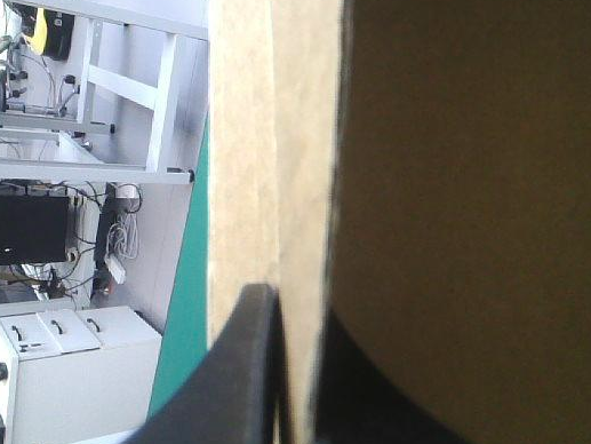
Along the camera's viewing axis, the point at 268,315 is 0.10 m out.
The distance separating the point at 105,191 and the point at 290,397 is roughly 2.33 m.
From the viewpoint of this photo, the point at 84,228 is 2.37 m away.
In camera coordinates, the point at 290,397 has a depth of 0.09 m.
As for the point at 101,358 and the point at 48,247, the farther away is the point at 48,247.
